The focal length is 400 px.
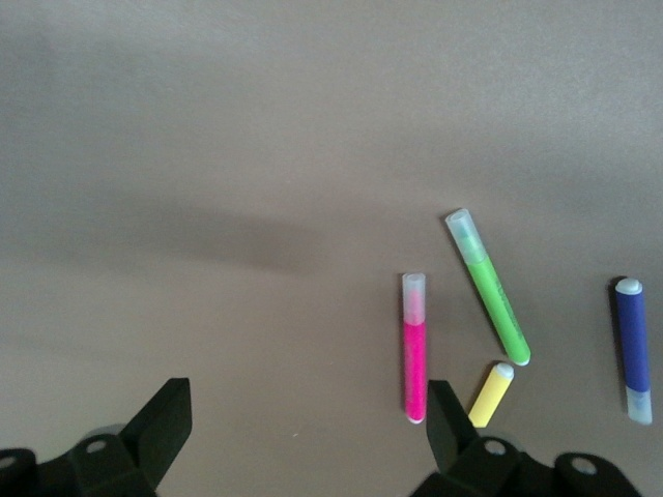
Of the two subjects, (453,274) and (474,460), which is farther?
(453,274)

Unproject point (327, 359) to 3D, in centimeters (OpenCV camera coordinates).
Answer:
(-0.5, 8.3, 31.2)

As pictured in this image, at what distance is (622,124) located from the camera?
0.771 feet

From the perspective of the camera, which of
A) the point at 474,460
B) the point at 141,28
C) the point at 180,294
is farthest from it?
the point at 180,294

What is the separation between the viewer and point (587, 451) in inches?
13.36

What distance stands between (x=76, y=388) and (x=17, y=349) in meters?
0.055

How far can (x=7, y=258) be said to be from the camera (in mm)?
287

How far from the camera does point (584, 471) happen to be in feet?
0.304

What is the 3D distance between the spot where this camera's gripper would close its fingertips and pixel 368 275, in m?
0.131

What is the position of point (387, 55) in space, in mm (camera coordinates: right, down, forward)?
(30, -111, 225)

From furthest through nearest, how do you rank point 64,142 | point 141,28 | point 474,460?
point 64,142
point 141,28
point 474,460

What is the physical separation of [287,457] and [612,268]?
0.987ft

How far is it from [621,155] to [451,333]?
15.8cm

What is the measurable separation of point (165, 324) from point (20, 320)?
115 mm

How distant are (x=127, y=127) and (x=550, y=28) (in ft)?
0.826

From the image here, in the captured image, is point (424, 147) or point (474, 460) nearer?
point (474, 460)

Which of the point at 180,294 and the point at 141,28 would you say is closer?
the point at 141,28

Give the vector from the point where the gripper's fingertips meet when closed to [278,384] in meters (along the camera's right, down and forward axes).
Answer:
(-0.035, 0.044, 0.159)

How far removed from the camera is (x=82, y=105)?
24.3 cm

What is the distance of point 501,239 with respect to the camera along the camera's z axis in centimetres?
26.7

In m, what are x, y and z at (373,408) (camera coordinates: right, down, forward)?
(0.032, 0.128, 0.330)

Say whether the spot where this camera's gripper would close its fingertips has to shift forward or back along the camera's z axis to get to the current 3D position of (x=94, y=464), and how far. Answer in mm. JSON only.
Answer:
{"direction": "back", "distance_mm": 67}

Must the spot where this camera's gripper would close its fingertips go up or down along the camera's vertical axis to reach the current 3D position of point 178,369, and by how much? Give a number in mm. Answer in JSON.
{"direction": "down", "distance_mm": 31}

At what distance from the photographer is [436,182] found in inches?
9.98

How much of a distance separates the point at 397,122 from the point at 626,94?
0.430 ft

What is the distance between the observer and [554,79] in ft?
0.744

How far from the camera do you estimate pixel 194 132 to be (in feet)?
0.809
